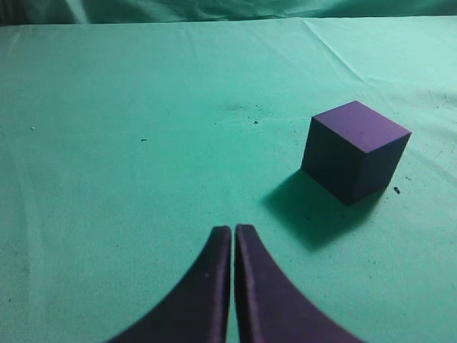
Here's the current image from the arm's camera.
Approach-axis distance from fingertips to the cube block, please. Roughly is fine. 16cm
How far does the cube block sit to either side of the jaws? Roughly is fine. right by 10cm
